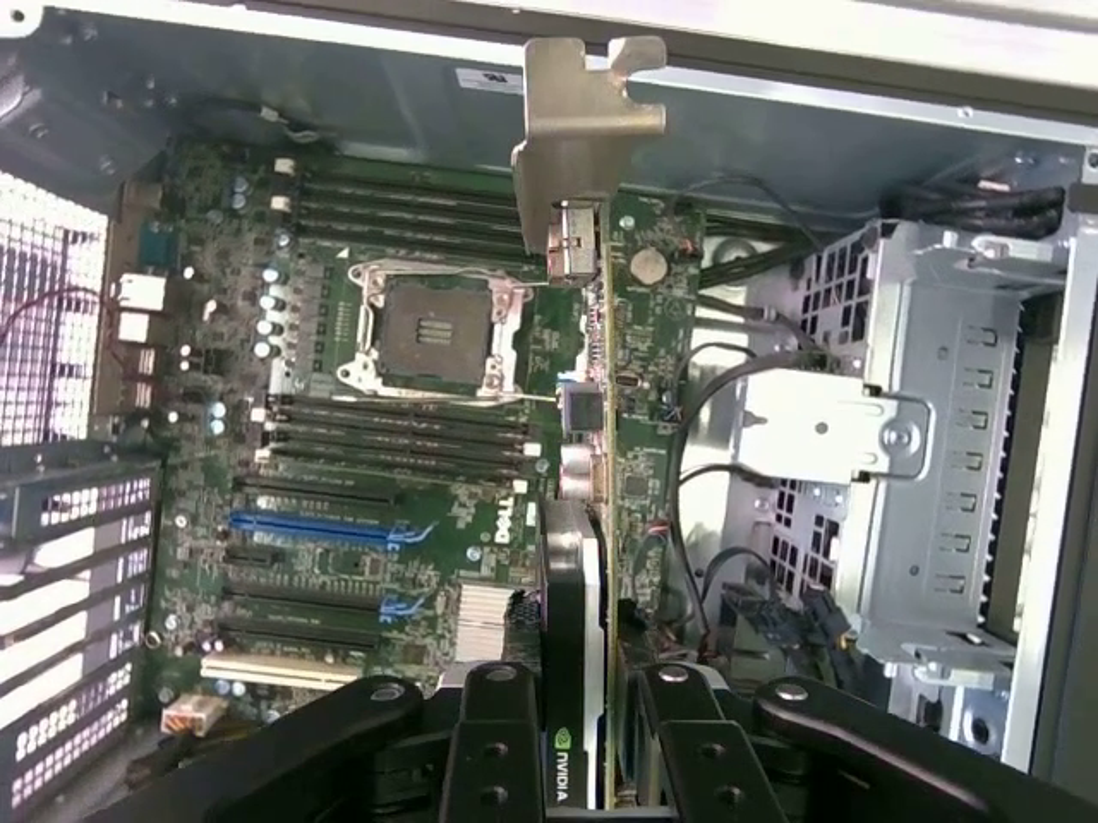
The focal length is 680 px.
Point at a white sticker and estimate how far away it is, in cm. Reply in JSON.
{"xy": [470, 78], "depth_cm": 26.3}
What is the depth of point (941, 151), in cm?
26.9
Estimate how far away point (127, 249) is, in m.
0.351
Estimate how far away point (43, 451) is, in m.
0.307
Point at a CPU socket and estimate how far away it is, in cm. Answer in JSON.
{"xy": [440, 324], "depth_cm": 37.5}
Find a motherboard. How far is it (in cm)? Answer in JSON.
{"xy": [380, 381], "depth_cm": 37.6}
